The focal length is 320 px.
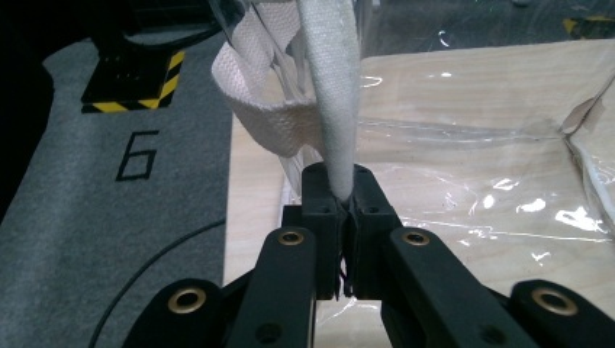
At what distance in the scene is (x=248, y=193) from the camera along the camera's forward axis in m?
0.261

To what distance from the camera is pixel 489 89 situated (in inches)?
12.70

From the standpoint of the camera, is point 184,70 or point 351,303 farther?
point 184,70

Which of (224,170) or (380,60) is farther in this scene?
(224,170)

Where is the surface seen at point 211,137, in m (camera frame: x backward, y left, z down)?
(-1.103, 0.338, -0.131)

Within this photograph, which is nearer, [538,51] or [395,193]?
[395,193]

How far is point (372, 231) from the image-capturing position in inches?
3.15

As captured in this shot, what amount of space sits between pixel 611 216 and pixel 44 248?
1.200 m

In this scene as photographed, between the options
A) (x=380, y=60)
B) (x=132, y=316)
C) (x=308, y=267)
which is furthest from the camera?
(x=132, y=316)

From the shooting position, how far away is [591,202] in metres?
0.248

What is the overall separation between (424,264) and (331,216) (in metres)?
0.026

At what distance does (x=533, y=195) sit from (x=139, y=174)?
41.76 inches

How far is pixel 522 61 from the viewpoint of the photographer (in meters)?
0.345

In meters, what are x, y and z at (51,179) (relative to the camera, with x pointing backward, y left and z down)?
(-1.026, 0.841, 0.015)

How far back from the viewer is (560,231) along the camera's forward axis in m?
0.235

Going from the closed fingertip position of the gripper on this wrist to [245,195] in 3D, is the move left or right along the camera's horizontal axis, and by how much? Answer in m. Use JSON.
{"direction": "left", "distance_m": 0.060}

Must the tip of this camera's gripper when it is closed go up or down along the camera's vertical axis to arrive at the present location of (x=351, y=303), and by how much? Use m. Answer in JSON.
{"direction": "down", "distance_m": 0.079}

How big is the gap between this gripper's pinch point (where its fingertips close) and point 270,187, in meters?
0.155

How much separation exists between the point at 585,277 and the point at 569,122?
153 millimetres

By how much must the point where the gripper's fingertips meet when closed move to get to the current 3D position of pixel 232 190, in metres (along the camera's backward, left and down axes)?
(-0.150, 0.072, 0.006)

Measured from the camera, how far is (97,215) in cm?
94.7

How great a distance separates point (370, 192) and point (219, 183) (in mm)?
953

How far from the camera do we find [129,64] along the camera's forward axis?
1.240m

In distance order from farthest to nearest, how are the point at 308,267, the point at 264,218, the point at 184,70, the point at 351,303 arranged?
the point at 184,70 > the point at 264,218 > the point at 351,303 > the point at 308,267

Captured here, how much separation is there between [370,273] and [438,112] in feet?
0.875

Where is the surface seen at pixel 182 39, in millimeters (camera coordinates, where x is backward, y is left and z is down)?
(-1413, 566, -607)

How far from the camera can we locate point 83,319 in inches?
31.10
